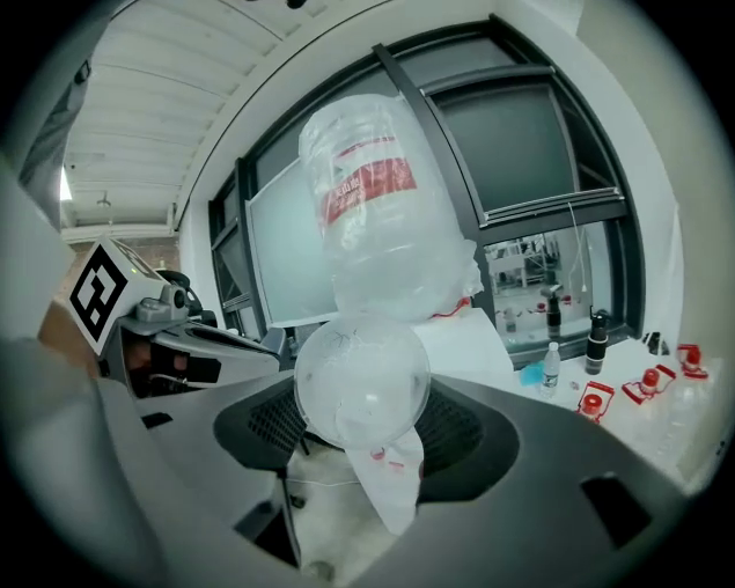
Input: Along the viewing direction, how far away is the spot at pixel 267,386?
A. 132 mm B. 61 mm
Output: B. 61 mm
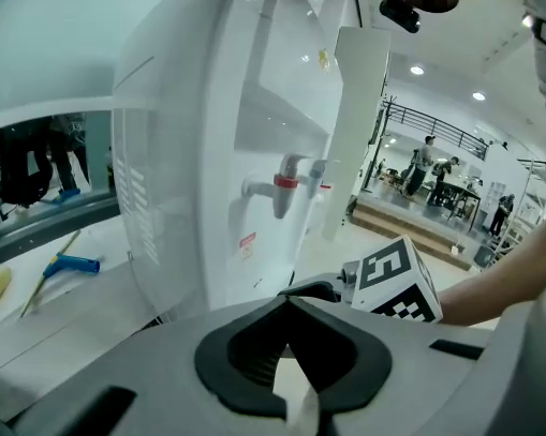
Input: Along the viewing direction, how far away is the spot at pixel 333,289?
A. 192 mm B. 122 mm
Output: A. 192 mm
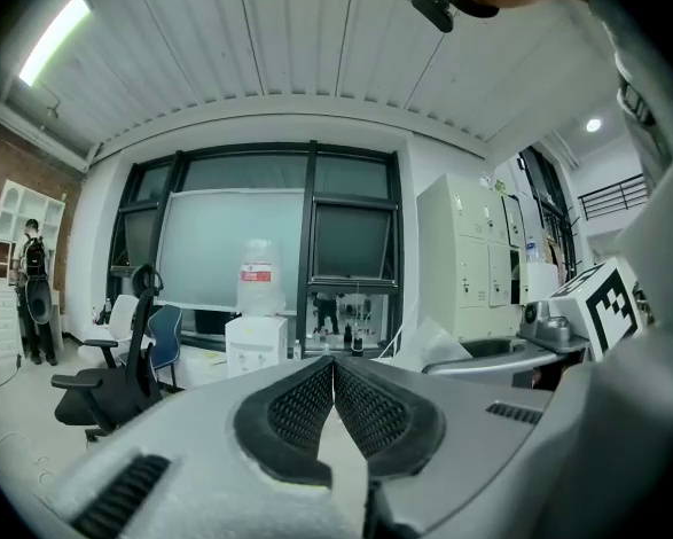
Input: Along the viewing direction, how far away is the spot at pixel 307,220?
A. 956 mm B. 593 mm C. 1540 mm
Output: C. 1540 mm
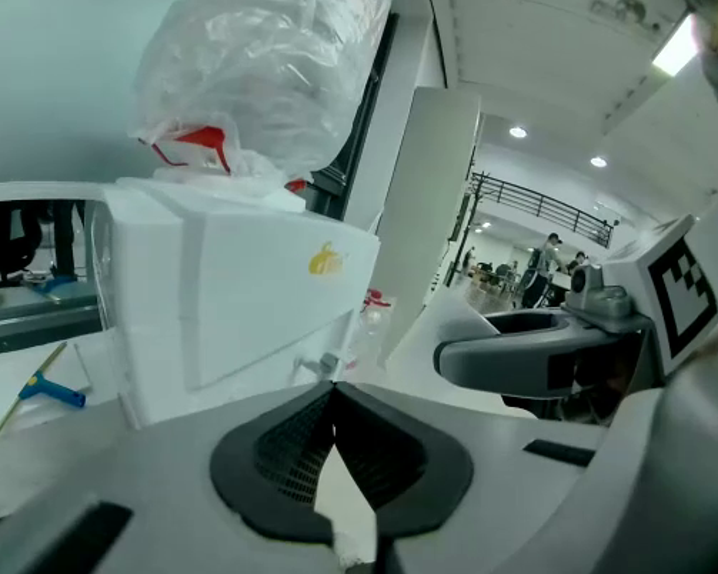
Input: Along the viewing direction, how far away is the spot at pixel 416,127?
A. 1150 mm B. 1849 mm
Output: A. 1150 mm
